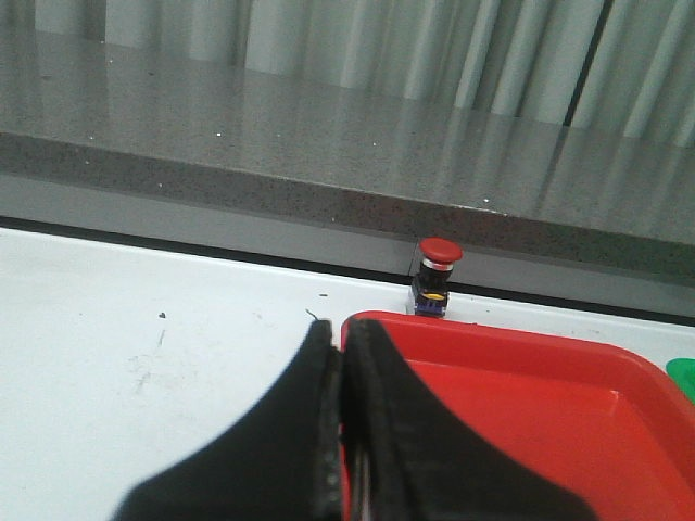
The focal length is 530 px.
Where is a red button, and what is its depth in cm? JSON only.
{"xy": [440, 250], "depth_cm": 46.9}
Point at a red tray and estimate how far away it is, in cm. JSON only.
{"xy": [582, 411], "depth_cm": 41.2}
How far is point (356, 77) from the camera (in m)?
1.130
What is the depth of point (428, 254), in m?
0.467
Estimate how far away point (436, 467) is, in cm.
6.6
